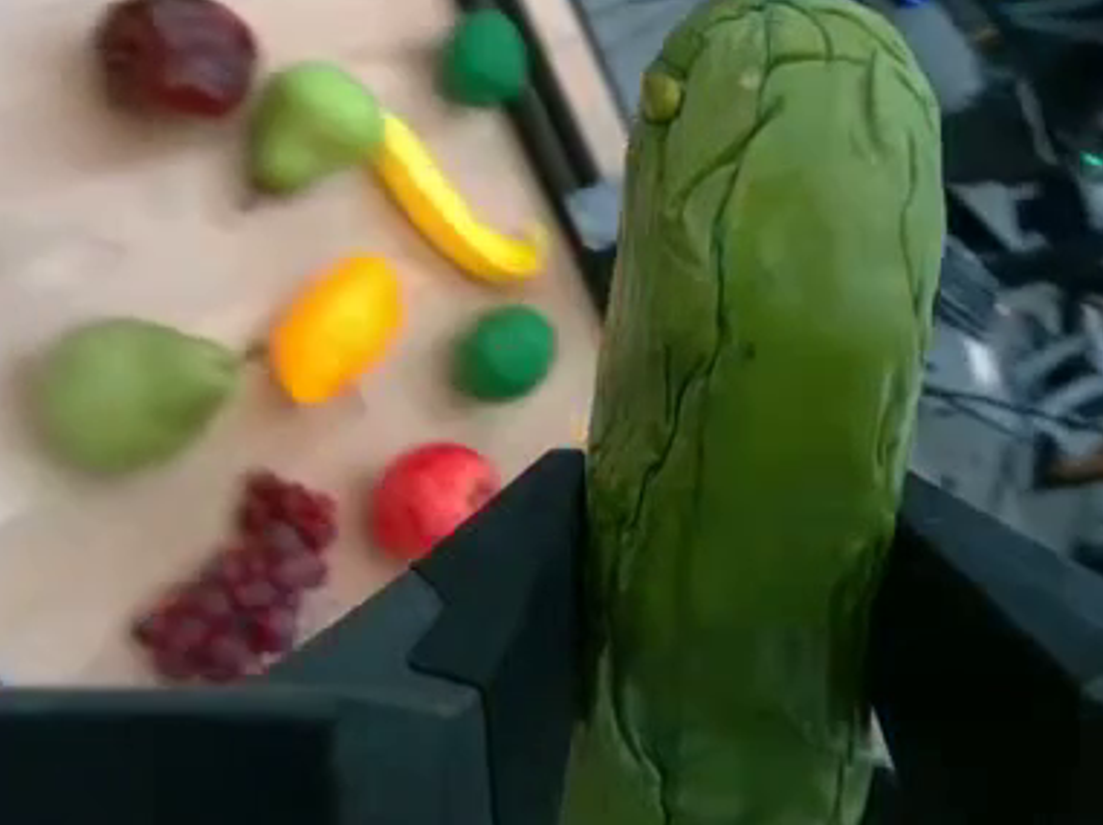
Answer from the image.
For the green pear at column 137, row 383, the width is 3.0 in.
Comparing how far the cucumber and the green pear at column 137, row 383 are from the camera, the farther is the green pear.
